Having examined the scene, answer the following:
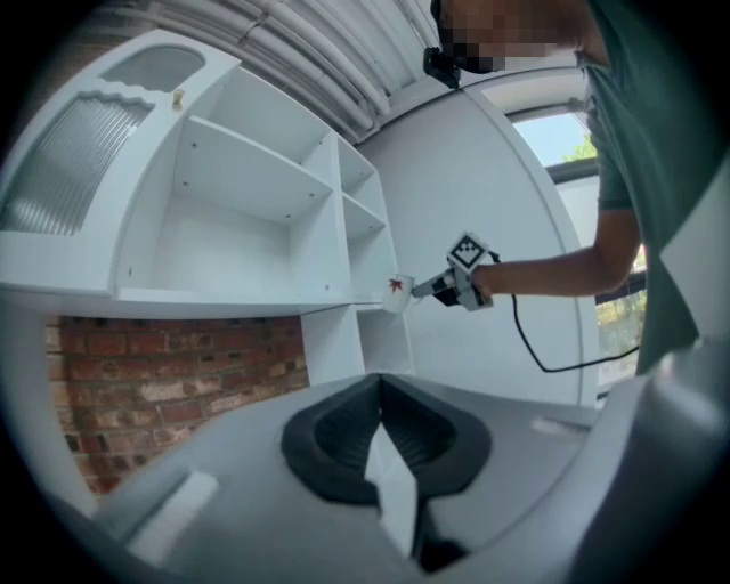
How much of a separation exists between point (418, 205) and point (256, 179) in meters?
0.870

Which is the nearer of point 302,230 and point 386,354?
point 302,230

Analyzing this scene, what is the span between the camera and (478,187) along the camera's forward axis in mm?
766

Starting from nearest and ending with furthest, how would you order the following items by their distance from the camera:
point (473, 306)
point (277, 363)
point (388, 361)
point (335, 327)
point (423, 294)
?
1. point (473, 306)
2. point (423, 294)
3. point (335, 327)
4. point (277, 363)
5. point (388, 361)

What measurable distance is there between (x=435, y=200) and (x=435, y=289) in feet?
2.623

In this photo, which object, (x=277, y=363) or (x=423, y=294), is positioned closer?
(x=423, y=294)

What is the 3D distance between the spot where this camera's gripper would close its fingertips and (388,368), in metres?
0.598

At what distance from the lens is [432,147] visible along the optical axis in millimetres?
911

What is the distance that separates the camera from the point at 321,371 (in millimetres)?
463

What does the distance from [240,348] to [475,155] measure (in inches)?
56.21

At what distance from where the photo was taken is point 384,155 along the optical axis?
1112 mm

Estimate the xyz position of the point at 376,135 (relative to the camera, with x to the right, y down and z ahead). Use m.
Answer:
(0.056, -1.302, 1.171)

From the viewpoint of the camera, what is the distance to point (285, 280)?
0.528 m

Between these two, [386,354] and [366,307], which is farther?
[386,354]

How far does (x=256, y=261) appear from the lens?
455 mm

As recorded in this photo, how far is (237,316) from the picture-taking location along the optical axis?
1.213 feet

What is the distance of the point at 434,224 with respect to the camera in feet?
2.948

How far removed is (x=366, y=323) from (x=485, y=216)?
798 millimetres

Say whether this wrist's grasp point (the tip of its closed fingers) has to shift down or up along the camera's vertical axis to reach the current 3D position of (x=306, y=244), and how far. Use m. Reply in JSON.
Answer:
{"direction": "up", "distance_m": 0.189}

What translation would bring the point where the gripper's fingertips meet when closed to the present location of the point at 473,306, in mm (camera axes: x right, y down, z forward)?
(193, -19, 194)

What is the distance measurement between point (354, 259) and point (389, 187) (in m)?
0.673

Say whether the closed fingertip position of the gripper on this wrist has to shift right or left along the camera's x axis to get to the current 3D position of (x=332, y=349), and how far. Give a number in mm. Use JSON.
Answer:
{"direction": "left", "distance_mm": 109}

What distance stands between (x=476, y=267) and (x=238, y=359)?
0.639 metres

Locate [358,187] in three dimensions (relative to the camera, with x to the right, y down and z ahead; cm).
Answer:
(-5.8, -50.2, 78.2)

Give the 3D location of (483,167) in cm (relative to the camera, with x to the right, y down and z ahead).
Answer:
(63.5, -68.7, 74.8)

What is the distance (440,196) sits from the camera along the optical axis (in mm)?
883

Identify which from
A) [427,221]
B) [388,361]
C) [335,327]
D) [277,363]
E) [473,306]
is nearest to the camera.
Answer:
[473,306]
